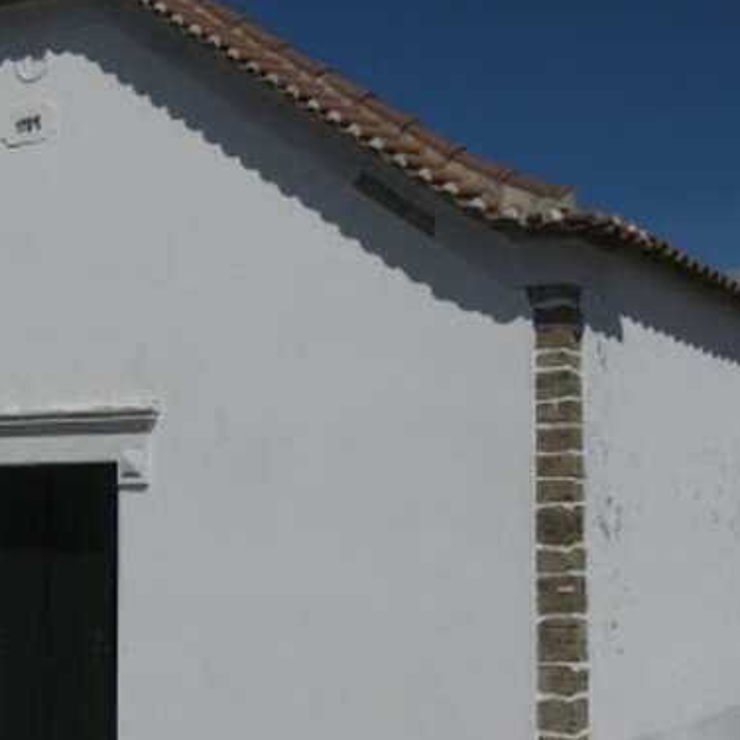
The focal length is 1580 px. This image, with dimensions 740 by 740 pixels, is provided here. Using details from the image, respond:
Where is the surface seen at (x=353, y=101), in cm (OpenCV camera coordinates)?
(-9, -152, 887)

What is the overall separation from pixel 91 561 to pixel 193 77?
295cm

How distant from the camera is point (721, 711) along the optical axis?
10.1 meters

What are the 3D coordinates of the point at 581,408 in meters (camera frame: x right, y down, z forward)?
(1.06, 0.19, 7.99)

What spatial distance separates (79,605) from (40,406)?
1.22 meters

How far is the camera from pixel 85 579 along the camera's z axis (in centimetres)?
945

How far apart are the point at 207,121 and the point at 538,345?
2460 millimetres

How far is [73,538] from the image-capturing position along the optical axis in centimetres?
953

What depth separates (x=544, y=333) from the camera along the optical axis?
8.00 meters

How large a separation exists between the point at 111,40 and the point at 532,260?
10.3 feet

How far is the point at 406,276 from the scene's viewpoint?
8375 millimetres

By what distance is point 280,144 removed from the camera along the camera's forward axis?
8.80m

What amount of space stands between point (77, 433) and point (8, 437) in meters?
0.54

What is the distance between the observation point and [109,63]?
31.1 feet

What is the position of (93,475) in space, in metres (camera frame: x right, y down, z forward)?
(-1.68, 0.64, 9.51)

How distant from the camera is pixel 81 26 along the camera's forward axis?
9628 millimetres

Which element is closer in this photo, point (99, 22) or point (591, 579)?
point (591, 579)

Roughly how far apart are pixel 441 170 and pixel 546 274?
0.78 metres

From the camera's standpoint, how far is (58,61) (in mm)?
9696

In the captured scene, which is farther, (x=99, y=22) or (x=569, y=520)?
(x=99, y=22)
